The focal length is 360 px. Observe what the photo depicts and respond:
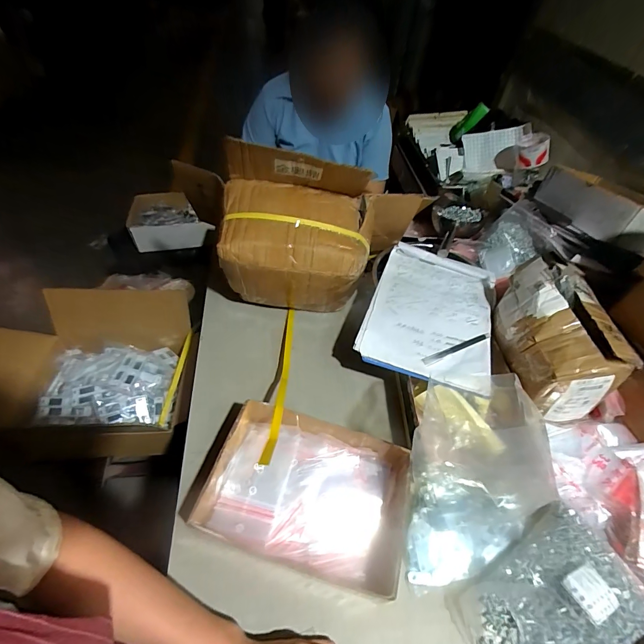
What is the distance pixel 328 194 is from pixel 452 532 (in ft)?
1.832

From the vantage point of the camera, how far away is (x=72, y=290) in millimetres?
766

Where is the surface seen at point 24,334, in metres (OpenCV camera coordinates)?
(-0.653, 0.028, 0.788)

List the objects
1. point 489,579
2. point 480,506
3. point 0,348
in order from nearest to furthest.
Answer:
point 489,579
point 480,506
point 0,348

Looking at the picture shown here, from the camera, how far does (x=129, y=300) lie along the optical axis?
2.620 feet

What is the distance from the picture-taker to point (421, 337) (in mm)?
617

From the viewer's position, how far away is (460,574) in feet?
1.476

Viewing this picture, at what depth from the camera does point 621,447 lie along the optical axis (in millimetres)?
589

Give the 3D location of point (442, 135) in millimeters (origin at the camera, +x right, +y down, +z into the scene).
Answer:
(451, -700, 1347)

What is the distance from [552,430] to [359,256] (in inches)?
16.78

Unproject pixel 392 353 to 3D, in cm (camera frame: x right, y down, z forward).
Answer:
(11.4, 5.1, 58.0)

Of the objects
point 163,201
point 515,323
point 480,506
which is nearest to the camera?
point 480,506

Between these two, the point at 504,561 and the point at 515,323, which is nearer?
the point at 504,561

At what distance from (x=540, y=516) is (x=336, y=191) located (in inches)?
23.38

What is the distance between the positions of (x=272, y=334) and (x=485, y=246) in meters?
0.494

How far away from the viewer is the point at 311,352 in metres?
0.677

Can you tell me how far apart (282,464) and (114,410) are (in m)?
0.447

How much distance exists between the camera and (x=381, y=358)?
574mm

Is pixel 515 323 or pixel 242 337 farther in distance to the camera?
pixel 242 337

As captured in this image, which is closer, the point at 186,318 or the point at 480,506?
the point at 480,506

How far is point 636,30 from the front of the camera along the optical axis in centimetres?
81.2

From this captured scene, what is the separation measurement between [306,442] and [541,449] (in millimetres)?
320

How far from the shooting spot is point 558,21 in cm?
100.4
